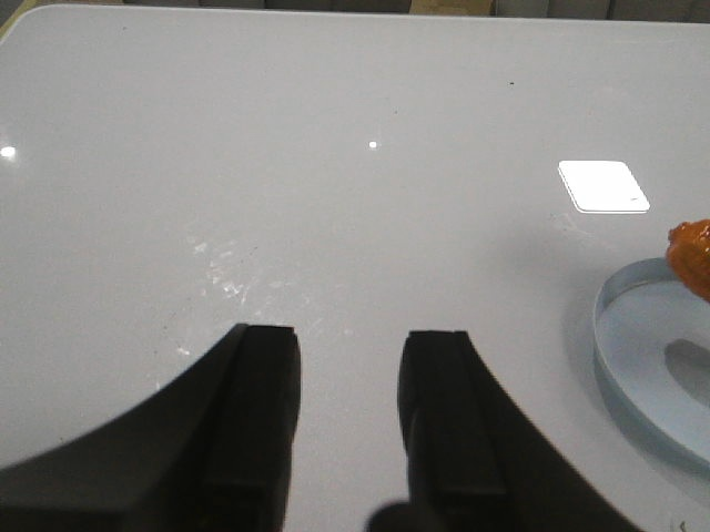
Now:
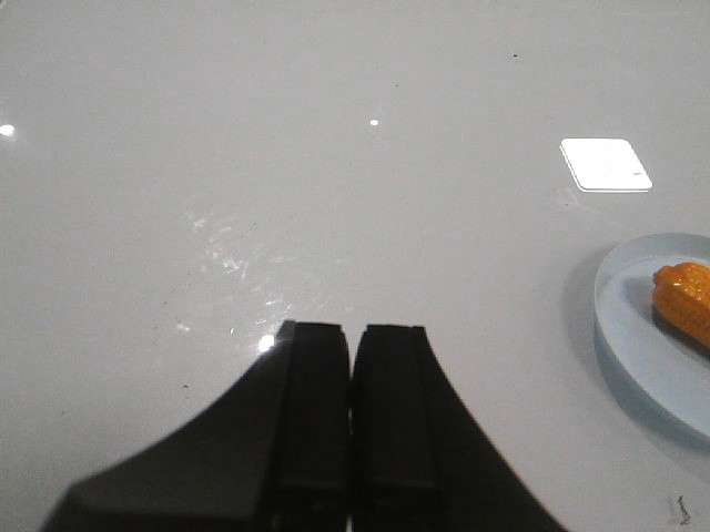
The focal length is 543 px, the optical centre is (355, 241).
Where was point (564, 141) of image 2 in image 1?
[561, 163]
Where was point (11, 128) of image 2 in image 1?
[13, 150]
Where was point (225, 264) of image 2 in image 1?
[226, 288]
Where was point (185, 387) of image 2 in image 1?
hidden
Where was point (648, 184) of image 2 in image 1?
[646, 206]
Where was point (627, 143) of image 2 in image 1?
[624, 165]
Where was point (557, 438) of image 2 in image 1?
hidden
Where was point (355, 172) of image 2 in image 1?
[355, 196]
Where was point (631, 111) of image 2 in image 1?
[626, 136]
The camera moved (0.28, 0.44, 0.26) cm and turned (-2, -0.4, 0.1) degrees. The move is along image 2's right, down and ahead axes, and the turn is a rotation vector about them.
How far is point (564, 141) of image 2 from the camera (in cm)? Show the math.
In image 1: (561, 163)
Lens distortion: small
With the camera's turn undone = (561, 163) rotated by (2, 0.4, -0.1) degrees = (566, 143)
Shift in x = 566 − 564 = 2 px, too small to triangulate
Depth ≈ 55.7 cm
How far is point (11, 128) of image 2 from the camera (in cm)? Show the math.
In image 1: (13, 150)
Lens distortion: small
With the camera's turn undone = (13, 150) rotated by (2, 0.4, -0.1) degrees = (16, 131)
Shift in x = 16 − 11 = 5 px, too small to triangulate
Depth ≈ 52.5 cm
